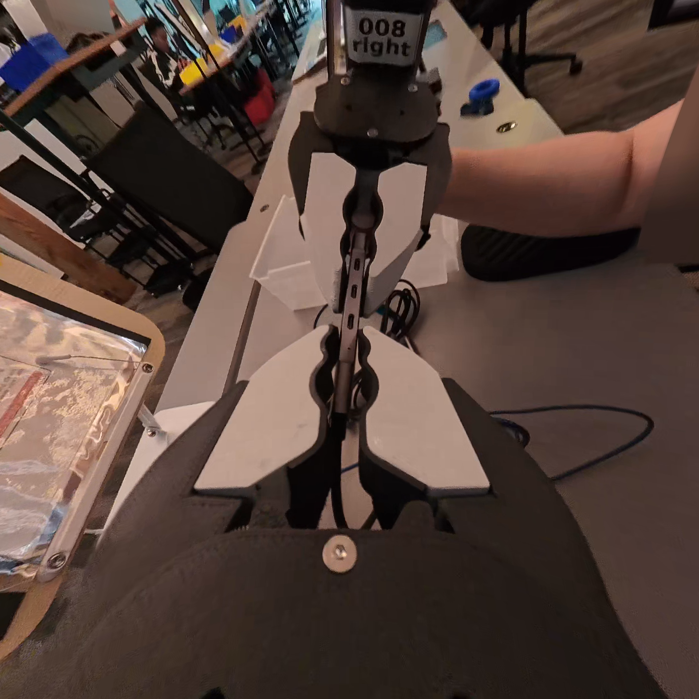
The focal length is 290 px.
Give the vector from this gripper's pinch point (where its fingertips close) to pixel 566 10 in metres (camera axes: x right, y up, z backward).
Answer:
(1.597, 2.485, -2.016)

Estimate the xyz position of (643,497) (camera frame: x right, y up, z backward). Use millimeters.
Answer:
(230, -116, -229)

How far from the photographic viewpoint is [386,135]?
0.165m

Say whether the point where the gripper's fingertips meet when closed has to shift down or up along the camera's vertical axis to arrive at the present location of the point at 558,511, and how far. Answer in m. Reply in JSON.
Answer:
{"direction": "down", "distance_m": 0.042}

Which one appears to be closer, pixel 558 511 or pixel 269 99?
pixel 558 511

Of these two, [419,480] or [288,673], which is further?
[419,480]

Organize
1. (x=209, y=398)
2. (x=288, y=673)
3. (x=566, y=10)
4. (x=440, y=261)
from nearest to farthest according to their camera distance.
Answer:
(x=288, y=673) < (x=440, y=261) < (x=209, y=398) < (x=566, y=10)

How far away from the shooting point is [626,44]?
167.9cm

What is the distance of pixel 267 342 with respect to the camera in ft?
1.663

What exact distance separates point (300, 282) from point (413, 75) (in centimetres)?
30.2

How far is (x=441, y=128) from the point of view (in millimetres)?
171

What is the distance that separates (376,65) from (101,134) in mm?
4867

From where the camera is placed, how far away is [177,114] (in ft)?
12.185

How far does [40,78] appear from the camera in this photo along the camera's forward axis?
4.819 feet

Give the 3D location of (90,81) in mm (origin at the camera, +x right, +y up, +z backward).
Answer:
(-1491, 1541, -1686)

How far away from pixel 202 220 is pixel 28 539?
0.894 metres

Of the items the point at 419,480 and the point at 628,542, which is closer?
the point at 419,480

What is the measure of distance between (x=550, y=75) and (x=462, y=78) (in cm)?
169.7

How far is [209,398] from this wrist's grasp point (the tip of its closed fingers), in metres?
0.430

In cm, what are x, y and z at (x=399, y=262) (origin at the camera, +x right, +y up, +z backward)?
(2.6, 4.6, -15.4)

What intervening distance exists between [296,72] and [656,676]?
7.364 feet

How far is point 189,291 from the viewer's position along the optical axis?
2118 millimetres

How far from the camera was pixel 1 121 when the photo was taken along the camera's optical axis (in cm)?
123.8

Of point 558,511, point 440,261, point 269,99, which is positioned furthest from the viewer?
point 269,99

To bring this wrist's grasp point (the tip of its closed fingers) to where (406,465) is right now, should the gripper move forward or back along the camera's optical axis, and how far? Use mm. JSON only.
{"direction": "back", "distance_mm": 76}

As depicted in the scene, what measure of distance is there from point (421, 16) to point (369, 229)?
0.100m

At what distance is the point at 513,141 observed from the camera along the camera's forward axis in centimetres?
52.4
